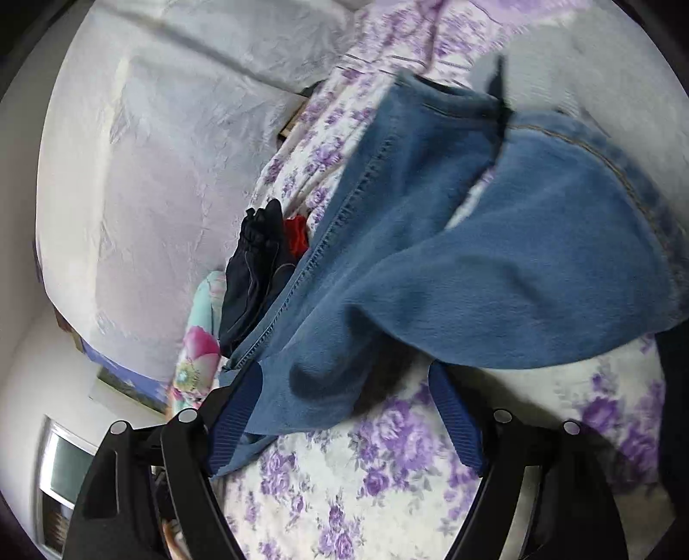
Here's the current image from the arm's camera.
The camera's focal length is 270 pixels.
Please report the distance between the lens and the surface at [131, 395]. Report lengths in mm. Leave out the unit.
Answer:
1367
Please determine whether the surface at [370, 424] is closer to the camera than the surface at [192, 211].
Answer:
yes
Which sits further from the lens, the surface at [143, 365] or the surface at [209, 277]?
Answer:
surface at [143, 365]
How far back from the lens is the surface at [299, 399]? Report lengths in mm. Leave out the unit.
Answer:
135
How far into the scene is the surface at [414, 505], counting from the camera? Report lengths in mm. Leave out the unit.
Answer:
97
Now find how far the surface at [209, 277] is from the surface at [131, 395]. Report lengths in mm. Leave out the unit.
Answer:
1507
